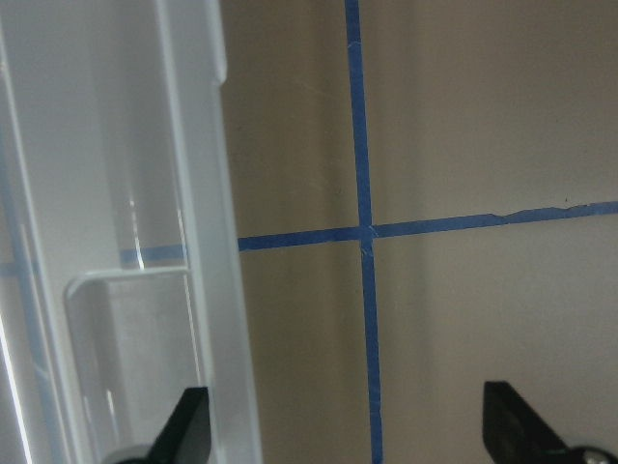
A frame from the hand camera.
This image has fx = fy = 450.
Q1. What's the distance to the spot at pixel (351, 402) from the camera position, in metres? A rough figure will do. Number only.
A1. 0.36

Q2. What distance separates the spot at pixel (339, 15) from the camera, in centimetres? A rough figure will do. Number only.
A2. 31

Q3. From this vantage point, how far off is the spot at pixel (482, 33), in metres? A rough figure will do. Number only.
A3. 0.33

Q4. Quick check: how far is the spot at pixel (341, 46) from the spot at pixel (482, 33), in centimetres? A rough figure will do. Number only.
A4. 11

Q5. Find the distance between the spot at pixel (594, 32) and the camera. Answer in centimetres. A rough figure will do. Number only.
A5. 34

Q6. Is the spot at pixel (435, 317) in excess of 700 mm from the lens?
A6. no

